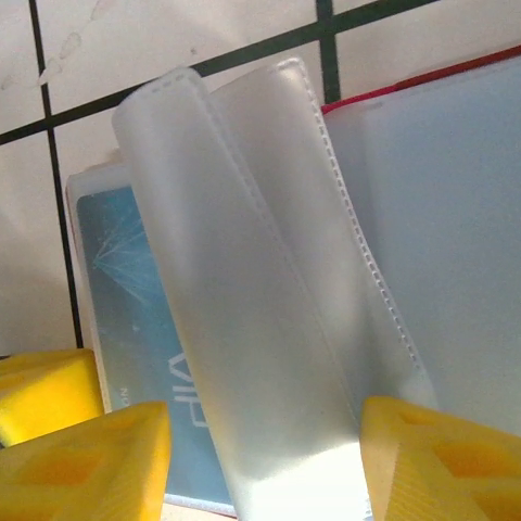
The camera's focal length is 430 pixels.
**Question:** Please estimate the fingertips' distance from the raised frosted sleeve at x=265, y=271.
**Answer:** approximately 0.034 m

